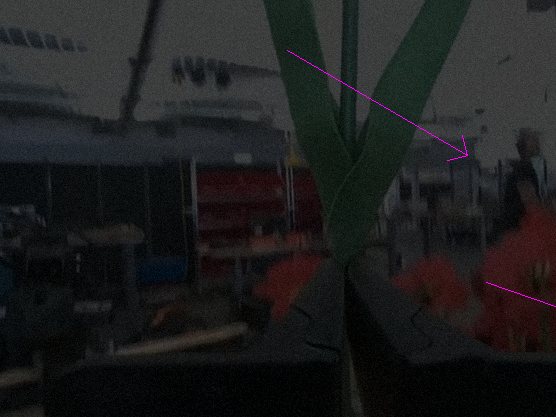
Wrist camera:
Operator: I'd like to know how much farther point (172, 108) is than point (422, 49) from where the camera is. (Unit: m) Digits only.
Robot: 4.37
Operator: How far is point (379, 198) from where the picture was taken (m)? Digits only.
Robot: 0.11
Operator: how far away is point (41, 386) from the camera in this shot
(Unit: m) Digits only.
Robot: 0.68
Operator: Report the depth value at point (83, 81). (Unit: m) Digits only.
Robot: 3.87
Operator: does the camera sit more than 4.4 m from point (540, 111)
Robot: Nope
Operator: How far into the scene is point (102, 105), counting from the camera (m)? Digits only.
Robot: 4.20
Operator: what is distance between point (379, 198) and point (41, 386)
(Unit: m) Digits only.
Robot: 0.78
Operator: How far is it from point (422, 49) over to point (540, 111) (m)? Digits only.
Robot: 4.23
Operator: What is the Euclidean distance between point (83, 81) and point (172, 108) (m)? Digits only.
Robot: 0.92
